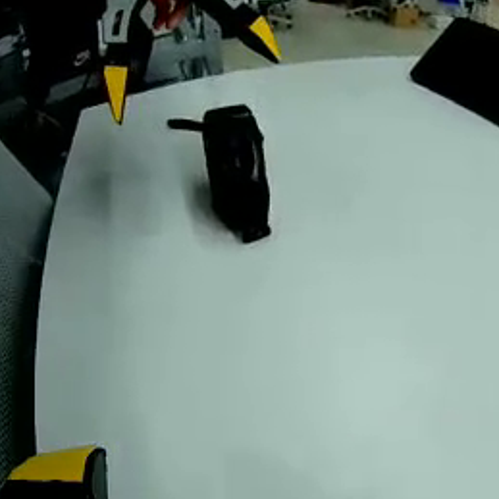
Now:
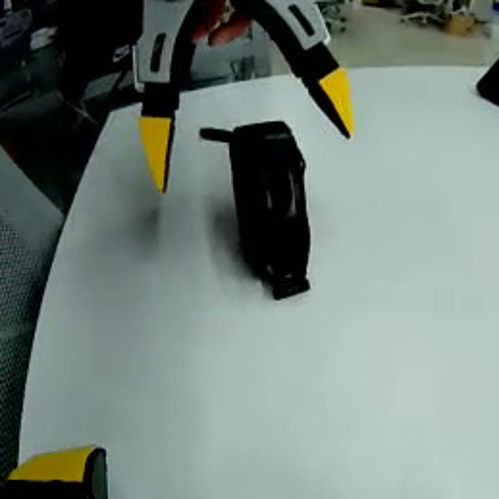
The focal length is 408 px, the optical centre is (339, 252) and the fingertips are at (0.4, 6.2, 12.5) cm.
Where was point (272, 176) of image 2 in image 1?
[240, 144]
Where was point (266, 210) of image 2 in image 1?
[234, 170]
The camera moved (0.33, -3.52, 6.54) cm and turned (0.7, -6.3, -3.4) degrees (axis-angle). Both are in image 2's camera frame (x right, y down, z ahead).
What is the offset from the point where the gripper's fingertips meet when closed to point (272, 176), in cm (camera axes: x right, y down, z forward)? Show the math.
In image 1: (240, 144)
Lens distortion: too large to triangulate
Depth by eye ≈ 25.1 cm
Right of the camera = (x − centre x) × depth / focal length = (272 − 339) × 25.1 / 408 = -4.1 cm
Down from the camera = (y − centre y) × depth / focal length = (176 − 252) × 25.1 / 408 = -4.7 cm
Offset = (right, down, depth) − fingertips = (-4.1, -4.7, 25.1) − (0.4, 6.2, 12.5) = (-4.5, -10.9, 12.6) cm
Would closing now pinch that exact spot? no
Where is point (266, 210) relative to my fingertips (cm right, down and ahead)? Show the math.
In image 1: (234, 170)
Lens distortion: too large to triangulate
Depth by eye ≈ 25.5 cm
Right of the camera = (x − centre x) × depth / focal length = (266 − 339) × 25.5 / 408 = -4.6 cm
Down from the camera = (y − centre y) × depth / focal length = (210 − 252) × 25.5 / 408 = -2.6 cm
Offset = (right, down, depth) − fingertips = (-4.6, -2.6, 25.5) − (0.4, 6.2, 12.5) = (-5.0, -8.8, 13.0) cm
Would closing now pinch that exact spot? no
